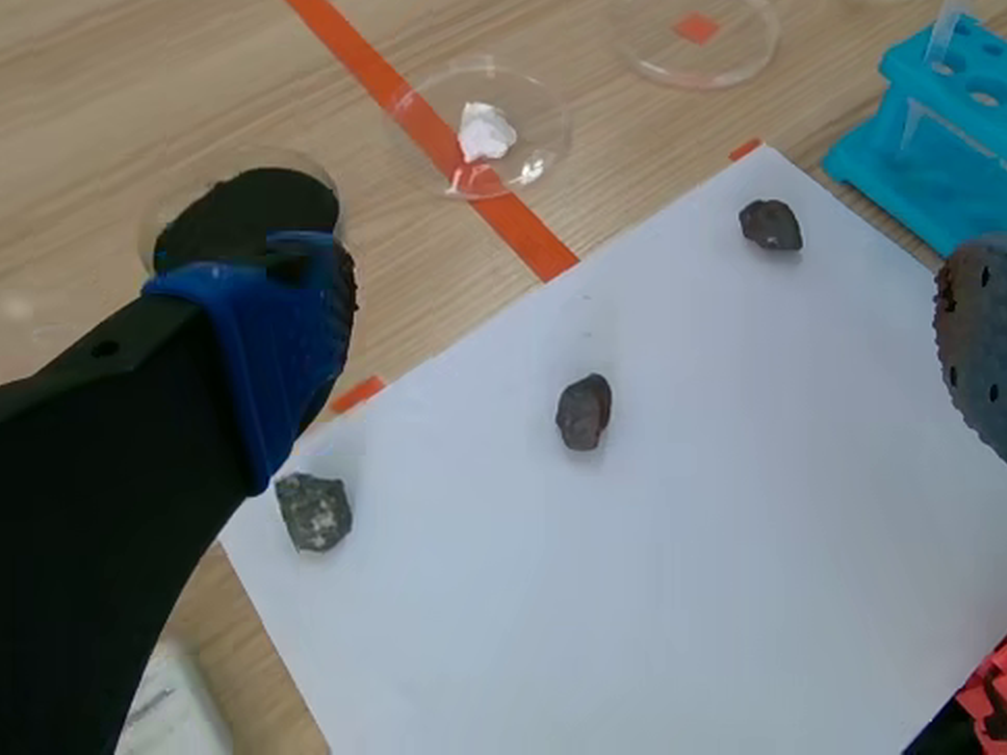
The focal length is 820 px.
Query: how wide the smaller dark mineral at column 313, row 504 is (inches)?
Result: 0.9 inches
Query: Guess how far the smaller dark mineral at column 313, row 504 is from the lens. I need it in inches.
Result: 11.0 inches
